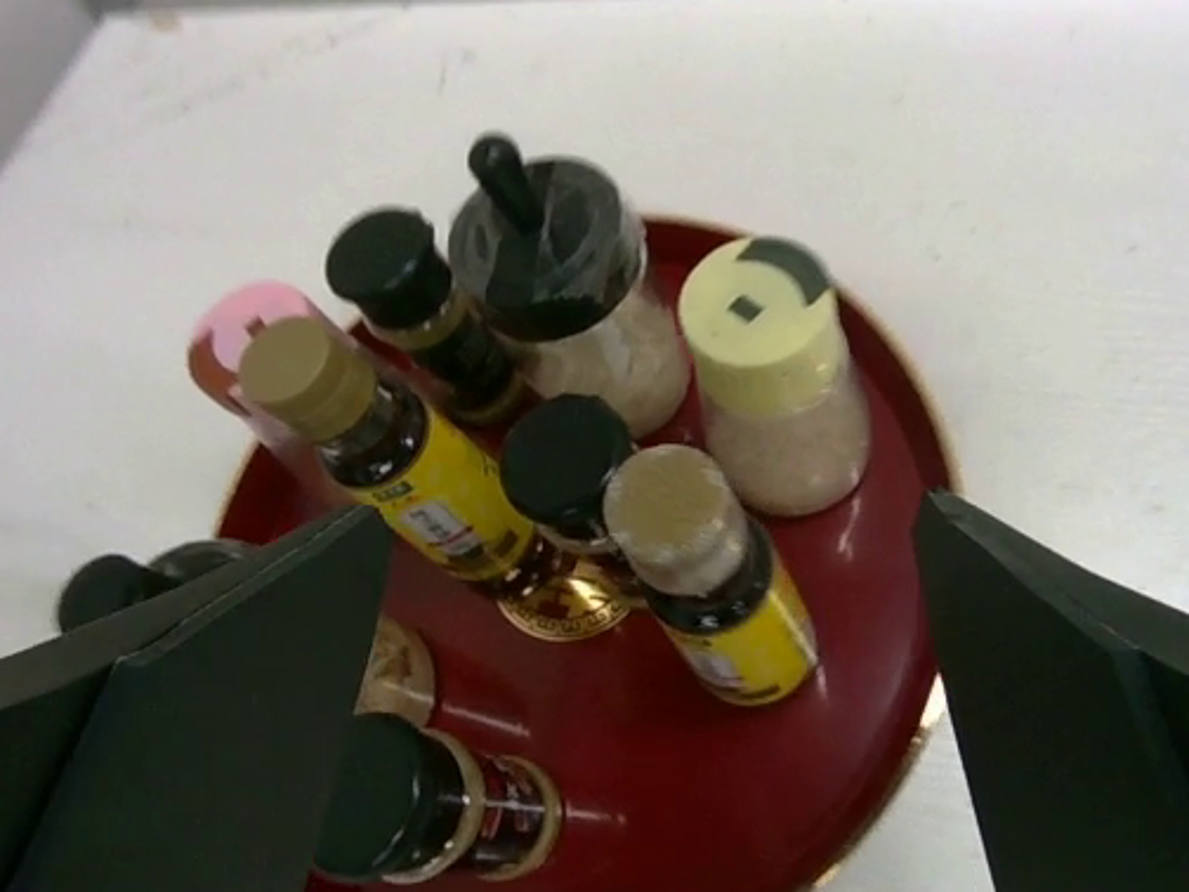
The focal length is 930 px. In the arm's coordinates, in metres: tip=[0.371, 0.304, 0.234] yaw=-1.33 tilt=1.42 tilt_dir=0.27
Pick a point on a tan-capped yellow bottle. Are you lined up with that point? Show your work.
Tan-capped yellow bottle: pixel (718, 593)
Where the gripper would land if it went straight down: (803, 754)
Error right in the image ≈ -0.005 m
Error up in the image ≈ 0.018 m
Image right, in the arm's axes = (cos(yaw), sin(yaw)) = (cos(-1.33), sin(-1.33)) = (0.238, -0.971)
Image up, in the arm's axes = (-sin(yaw), cos(yaw)) = (0.971, 0.238)
Move = error right × image right + error up × image up = -0.005 × (0.238, -0.971) + 0.018 × (0.971, 0.238) = (0.016, 0.009) m
New position = tip + move = (0.371, 0.304) + (0.016, 0.009) = (0.387, 0.313) m
Length of the move = √(0.016² + 0.009²) = 0.018 m
Lined up (within 0.02 m)? 0.018 < 0.02, so yes
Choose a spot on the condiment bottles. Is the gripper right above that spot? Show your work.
Condiment bottles: pixel (565, 466)
Where the gripper would land if it went straight down: (803, 754)
Error right in the image ≈ -0.051 m
Error up in the image ≈ 0.064 m
Image right, in the arm's axes = (cos(yaw), sin(yaw)) = (cos(-1.33), sin(-1.33)) = (0.238, -0.971)
Image up, in the arm's axes = (-sin(yaw), cos(yaw)) = (0.971, 0.238)
Move = error right × image right + error up × image up = -0.051 × (0.238, -0.971) + 0.064 × (0.971, 0.238) = (0.050, 0.065) m
New position = tip + move = (0.371, 0.304) + (0.050, 0.065) = (0.421, 0.369) m
Length of the move = √(0.050² + 0.065²) = 0.082 m
Lined up (within 0.02 m)? 0.082 ≥ 0.02, so no
